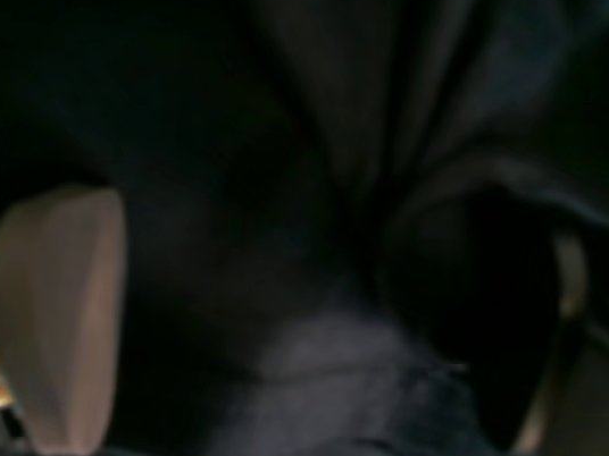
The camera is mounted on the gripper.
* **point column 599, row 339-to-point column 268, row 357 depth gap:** 4.4cm
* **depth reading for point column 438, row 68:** 9.1cm
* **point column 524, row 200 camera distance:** 8.9cm
